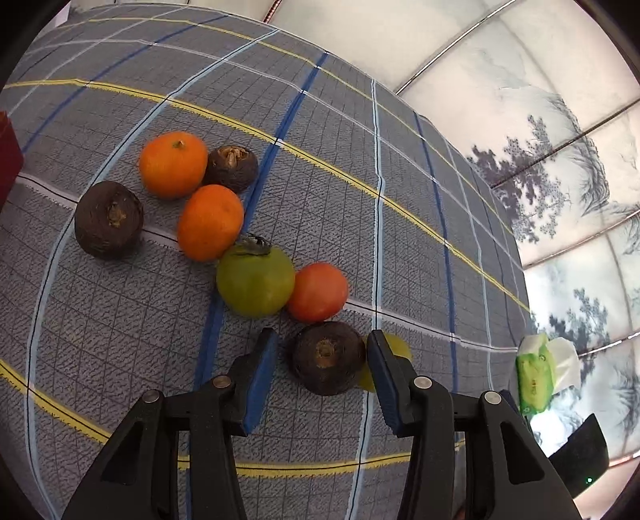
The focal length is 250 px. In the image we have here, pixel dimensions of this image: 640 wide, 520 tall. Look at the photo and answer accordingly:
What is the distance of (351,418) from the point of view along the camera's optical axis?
0.135 metres

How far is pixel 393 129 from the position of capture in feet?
0.985

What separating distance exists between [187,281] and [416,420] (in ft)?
0.389

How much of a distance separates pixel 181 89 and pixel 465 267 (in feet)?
1.203

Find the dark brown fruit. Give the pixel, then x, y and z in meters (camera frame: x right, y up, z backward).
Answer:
(327,363), at (0.003, -0.045, -0.114)

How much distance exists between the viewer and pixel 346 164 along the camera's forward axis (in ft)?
0.692

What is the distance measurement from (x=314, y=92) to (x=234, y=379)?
29.4 centimetres

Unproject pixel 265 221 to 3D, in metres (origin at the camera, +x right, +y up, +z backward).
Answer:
(-0.035, 0.031, -0.149)

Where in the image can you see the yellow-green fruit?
(394, 351)

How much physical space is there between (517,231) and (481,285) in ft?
2.744

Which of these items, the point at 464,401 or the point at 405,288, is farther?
the point at 405,288

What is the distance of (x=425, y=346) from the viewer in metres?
0.189

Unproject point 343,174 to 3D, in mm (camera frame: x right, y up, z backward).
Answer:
(19, 85, -204)

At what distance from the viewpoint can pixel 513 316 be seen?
34.9 cm

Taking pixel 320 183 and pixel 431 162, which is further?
pixel 431 162

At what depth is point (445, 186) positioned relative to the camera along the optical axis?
1.076 ft

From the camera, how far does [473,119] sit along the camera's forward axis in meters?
0.587

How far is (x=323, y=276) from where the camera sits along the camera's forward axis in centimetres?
12.4

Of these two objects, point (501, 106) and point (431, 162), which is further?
point (501, 106)
